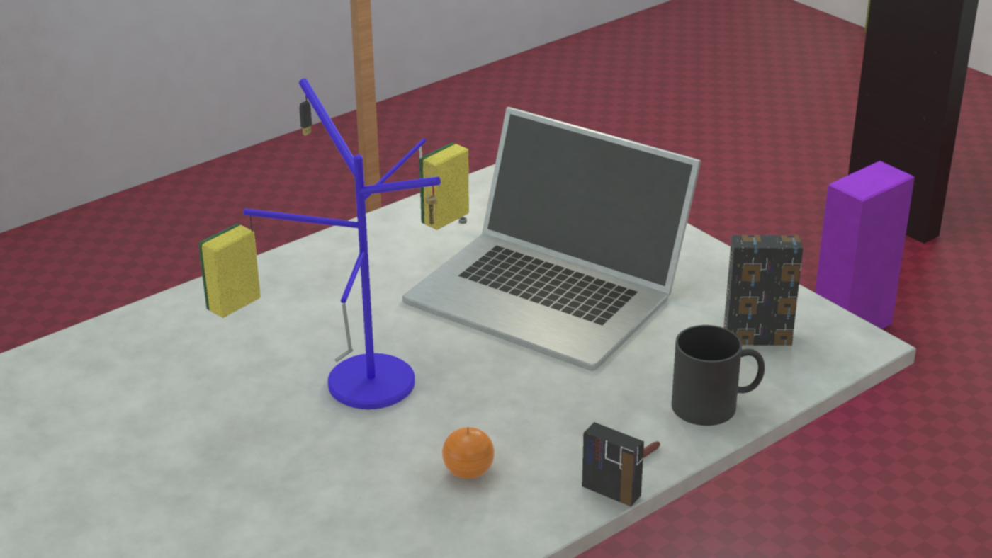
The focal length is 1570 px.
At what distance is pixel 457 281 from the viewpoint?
247.3 cm

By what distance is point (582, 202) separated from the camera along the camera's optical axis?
2.498 m

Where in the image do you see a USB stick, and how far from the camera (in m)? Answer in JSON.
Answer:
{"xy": [305, 117], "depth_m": 2.181}

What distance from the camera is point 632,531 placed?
3.334 meters

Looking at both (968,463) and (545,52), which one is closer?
(968,463)

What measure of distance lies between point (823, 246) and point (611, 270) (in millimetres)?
1472

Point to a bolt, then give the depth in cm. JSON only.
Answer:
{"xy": [431, 202], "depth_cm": 203.2}

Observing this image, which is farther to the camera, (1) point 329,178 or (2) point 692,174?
(1) point 329,178

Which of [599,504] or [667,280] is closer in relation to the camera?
[599,504]

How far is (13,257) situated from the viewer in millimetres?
4303

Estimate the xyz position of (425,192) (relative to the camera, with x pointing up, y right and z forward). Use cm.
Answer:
(12.1, -9.8, 217.7)

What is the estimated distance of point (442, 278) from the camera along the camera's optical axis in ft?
8.138

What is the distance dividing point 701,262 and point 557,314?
29.2cm

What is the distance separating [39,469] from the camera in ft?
6.891

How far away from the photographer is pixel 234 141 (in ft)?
15.793

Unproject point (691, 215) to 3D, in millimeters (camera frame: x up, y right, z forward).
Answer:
(181, 557, 4475)

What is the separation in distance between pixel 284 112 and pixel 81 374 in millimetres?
2689

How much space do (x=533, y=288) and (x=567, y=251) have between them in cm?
10.7

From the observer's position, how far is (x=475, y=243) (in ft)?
8.433
